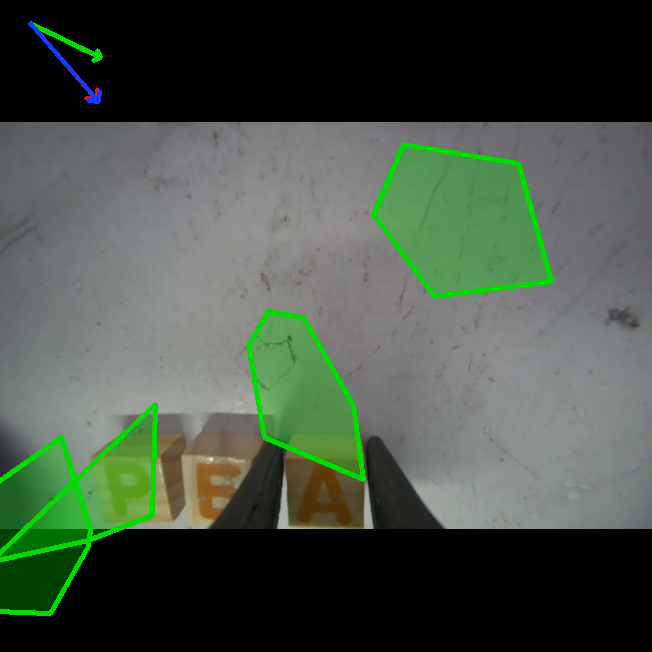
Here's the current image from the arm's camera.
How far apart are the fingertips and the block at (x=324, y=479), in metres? 0.011 m
